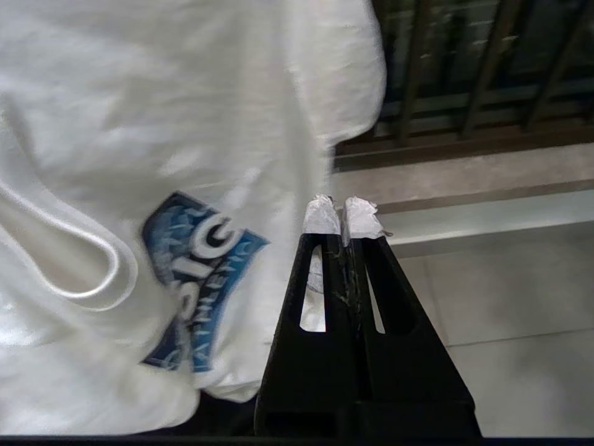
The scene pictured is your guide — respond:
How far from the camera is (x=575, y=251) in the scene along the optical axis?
0.883m

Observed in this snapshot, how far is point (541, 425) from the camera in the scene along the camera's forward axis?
73.7 cm

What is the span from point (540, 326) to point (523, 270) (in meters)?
0.126

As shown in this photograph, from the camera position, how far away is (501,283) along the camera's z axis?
0.868 metres

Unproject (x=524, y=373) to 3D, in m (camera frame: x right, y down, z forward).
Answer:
(0.450, 0.298, 0.773)

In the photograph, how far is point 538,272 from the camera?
870mm

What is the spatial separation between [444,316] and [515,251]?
234 millimetres

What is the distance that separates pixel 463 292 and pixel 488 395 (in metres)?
0.212

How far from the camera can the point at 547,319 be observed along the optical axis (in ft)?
2.678

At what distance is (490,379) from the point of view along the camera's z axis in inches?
30.42

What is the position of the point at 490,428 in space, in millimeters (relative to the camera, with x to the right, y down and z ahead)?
(366, 387, 739)

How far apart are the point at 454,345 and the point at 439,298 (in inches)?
4.11

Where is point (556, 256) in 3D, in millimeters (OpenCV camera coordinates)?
(588, 76, 884)

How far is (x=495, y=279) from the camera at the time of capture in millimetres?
874

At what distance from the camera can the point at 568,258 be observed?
87.7cm

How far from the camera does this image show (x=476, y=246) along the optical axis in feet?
3.000
